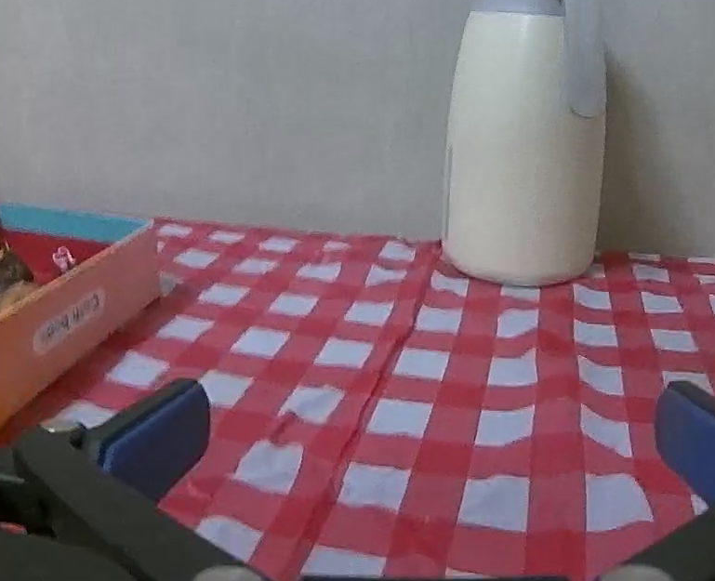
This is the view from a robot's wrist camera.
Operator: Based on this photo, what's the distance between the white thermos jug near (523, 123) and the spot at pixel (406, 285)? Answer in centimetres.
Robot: 15.1
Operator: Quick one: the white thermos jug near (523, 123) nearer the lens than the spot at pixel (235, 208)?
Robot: Yes.
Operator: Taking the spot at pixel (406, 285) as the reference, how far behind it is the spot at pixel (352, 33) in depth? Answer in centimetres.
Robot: 10.4
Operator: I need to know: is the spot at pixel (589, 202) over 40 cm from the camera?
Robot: Yes.
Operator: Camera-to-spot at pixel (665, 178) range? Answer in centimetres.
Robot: 60.2
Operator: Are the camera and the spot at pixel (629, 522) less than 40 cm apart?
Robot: Yes.
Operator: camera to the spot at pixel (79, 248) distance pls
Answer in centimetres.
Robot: 51.6
